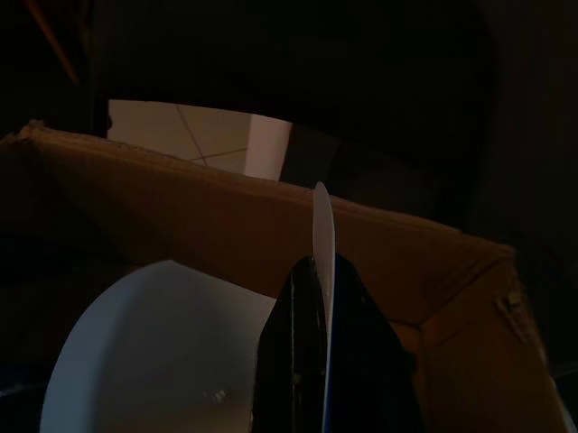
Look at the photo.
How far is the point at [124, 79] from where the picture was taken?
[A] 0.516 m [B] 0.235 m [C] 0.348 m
[C] 0.348 m
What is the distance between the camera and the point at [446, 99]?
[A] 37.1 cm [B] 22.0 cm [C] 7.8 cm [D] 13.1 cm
[A] 37.1 cm
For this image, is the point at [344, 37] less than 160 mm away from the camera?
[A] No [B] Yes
[A] No
